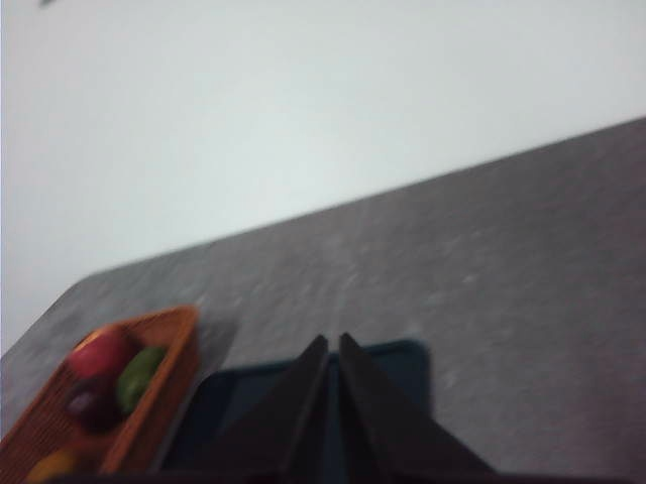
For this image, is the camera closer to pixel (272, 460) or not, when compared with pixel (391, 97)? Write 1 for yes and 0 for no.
1
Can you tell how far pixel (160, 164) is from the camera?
roughly 32.8 inches
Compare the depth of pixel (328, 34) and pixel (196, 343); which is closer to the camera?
pixel (196, 343)
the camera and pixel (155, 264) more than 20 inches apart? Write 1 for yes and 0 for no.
1
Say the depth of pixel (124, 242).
roughly 37.2 inches
